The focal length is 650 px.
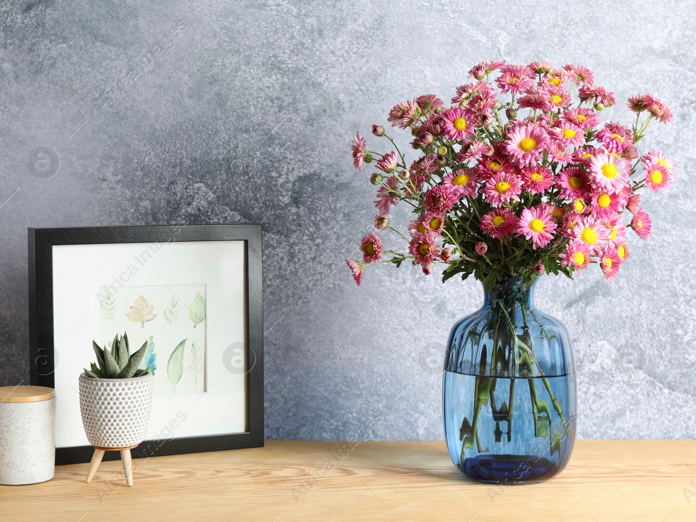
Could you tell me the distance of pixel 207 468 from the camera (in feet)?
2.86

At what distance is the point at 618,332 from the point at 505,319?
0.33 meters

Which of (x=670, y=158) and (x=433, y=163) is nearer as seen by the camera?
(x=433, y=163)

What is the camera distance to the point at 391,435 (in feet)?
3.40

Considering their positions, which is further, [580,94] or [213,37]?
[213,37]

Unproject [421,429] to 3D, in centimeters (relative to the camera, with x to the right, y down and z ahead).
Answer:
(12, 27, 104)

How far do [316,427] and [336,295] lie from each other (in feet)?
0.70

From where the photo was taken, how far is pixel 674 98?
1.04m

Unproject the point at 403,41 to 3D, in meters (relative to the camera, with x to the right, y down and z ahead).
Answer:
(0.09, -0.34, 1.01)

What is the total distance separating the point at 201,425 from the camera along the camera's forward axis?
924 millimetres

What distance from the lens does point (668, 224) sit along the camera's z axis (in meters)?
1.05

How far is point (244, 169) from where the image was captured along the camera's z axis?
1.00 m

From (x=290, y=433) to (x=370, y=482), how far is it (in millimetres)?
222

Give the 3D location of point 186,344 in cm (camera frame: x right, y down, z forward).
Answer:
(-23, 12, 92)

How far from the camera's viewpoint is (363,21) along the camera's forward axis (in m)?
1.01

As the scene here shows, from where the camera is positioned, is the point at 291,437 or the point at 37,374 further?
the point at 291,437

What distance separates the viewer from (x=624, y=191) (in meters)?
0.77

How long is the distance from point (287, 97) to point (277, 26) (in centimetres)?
11

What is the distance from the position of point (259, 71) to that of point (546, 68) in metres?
0.43

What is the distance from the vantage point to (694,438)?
3.48ft

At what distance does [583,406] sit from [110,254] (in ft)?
2.51
